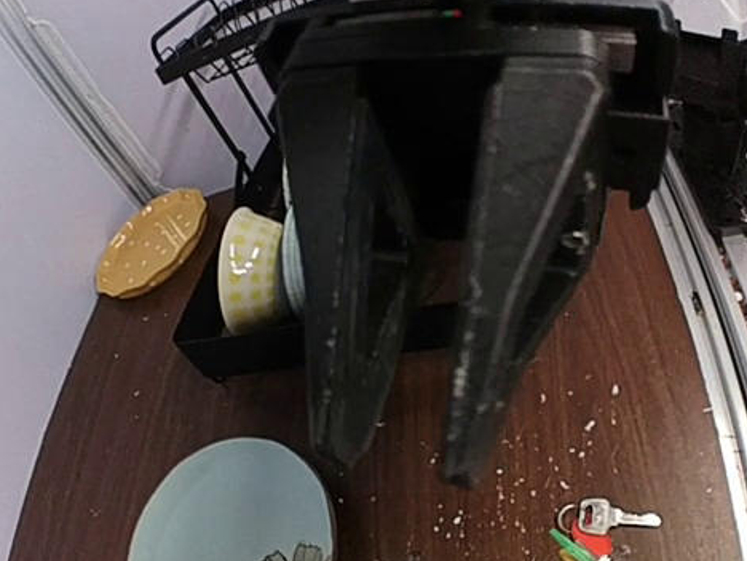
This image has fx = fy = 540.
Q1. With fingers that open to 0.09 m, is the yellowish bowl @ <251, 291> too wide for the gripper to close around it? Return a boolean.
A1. False

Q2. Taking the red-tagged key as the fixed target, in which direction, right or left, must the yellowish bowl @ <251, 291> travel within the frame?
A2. right

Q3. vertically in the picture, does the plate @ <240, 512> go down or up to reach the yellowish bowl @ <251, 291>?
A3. up

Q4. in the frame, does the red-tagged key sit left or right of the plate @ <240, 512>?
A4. right

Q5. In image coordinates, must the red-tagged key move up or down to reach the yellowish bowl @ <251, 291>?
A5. up

